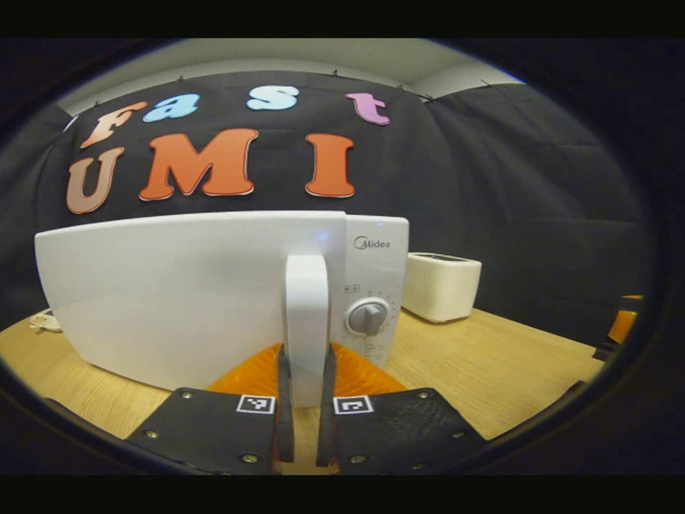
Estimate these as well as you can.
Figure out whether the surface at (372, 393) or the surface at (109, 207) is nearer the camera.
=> surface at (372, 393)
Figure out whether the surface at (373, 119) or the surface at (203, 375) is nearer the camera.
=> surface at (203, 375)
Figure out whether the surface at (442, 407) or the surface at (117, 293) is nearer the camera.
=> surface at (442, 407)
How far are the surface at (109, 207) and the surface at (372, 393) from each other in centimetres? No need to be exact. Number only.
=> 96
